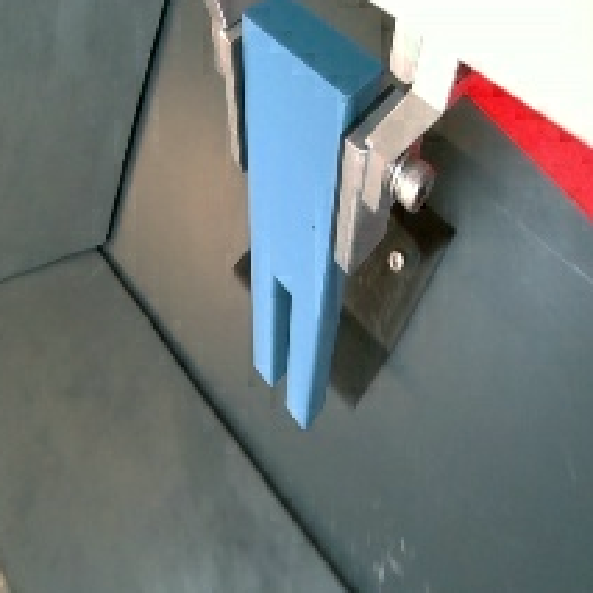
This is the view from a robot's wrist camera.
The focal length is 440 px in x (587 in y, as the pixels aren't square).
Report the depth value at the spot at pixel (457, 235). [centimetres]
Depth: 27.9 cm.
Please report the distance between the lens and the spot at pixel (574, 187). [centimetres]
I'd estimate 20.0 cm.
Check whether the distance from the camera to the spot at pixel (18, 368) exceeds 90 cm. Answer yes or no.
no
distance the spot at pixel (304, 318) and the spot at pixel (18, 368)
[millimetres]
Estimated: 394 mm.
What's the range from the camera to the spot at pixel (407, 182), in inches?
Roughly 4.1 in from the viewpoint.
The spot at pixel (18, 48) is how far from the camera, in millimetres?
Roughly 370 mm from the viewpoint.
